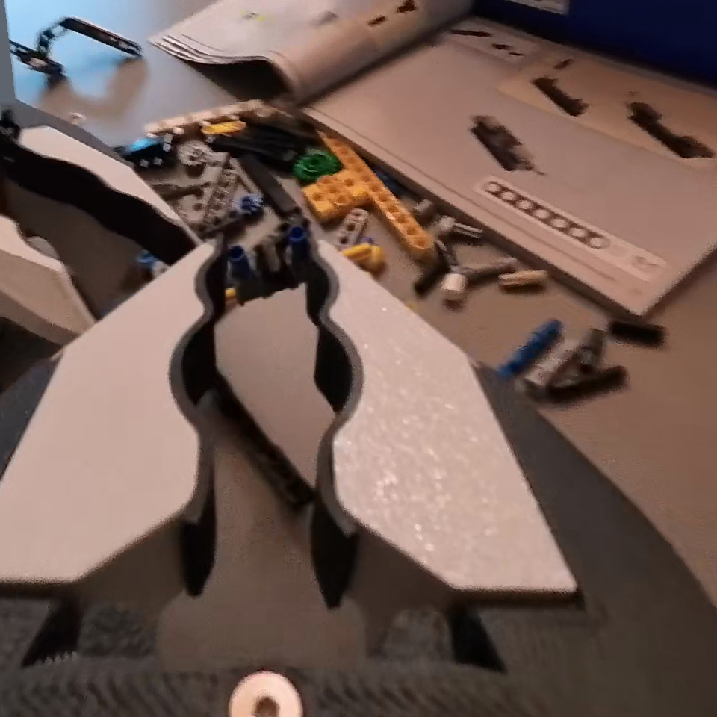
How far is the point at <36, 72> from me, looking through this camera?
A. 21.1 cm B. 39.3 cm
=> B. 39.3 cm
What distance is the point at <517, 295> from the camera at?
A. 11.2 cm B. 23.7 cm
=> B. 23.7 cm
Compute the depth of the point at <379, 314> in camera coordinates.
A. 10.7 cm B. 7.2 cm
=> A. 10.7 cm
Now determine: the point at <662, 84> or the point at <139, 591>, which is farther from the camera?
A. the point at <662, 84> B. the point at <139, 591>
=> A. the point at <662, 84>
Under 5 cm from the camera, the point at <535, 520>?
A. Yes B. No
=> B. No
